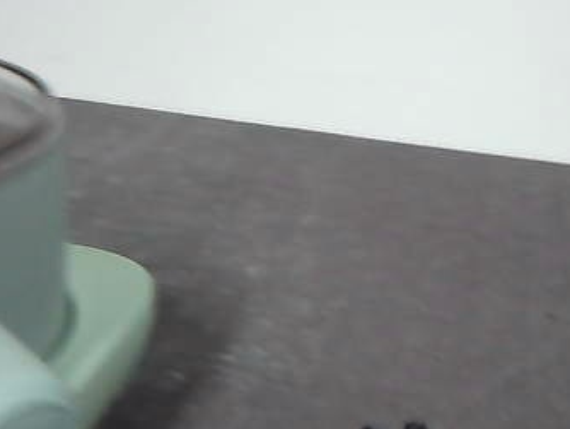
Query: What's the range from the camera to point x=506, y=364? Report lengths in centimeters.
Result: About 40.2 centimeters.
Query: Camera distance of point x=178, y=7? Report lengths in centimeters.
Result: Somewhere near 72.8 centimeters.
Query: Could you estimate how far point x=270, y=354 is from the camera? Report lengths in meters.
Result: The depth is 0.405 meters.
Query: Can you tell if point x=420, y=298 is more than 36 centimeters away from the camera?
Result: yes
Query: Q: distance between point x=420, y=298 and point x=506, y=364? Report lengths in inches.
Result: 3.0 inches or so.
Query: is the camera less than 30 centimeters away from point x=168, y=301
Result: no
